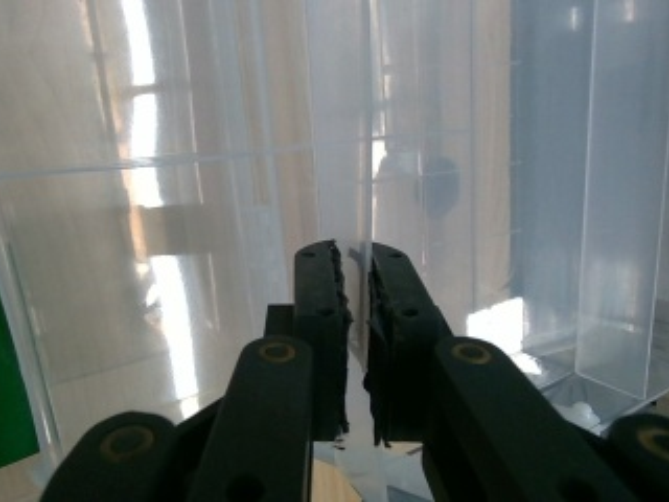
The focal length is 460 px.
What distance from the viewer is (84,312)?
24.0 cm

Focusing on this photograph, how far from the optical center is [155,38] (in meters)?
0.238

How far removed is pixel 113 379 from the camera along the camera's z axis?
0.831 ft

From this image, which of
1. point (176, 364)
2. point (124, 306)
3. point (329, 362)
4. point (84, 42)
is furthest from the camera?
point (176, 364)

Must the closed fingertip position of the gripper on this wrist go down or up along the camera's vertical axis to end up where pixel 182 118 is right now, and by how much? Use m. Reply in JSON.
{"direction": "up", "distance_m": 0.083}

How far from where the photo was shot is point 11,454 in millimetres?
166

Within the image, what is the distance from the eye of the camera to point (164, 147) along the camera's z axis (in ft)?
0.816

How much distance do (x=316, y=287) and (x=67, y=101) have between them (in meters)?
0.204

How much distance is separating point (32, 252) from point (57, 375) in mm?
69

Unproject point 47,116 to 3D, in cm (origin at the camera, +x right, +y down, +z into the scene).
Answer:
(-14.5, -6.8, 21.9)

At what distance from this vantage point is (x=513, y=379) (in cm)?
6.6

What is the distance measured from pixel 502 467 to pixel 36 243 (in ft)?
0.804

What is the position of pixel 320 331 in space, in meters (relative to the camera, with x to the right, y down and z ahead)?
(-0.003, 0.015, 0.082)

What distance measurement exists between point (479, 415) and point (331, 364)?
0.031 meters

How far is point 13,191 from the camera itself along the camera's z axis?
0.215 m

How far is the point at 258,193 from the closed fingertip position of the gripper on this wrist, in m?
0.178

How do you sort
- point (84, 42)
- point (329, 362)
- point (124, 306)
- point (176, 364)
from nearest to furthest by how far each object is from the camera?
point (329, 362)
point (84, 42)
point (124, 306)
point (176, 364)

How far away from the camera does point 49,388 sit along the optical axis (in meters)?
0.235

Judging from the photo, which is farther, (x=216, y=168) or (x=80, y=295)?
(x=216, y=168)

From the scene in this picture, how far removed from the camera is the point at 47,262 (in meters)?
0.227

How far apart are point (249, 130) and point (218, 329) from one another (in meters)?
0.124

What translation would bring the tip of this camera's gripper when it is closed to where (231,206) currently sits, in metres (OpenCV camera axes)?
(-0.065, -0.036, 0.158)

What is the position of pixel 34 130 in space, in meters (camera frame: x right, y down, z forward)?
(-0.150, -0.060, 0.217)

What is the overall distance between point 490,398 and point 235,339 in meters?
0.242

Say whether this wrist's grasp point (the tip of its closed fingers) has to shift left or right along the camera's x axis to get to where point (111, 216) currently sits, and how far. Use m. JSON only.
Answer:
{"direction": "left", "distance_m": 0.124}

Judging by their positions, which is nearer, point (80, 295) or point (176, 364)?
point (80, 295)
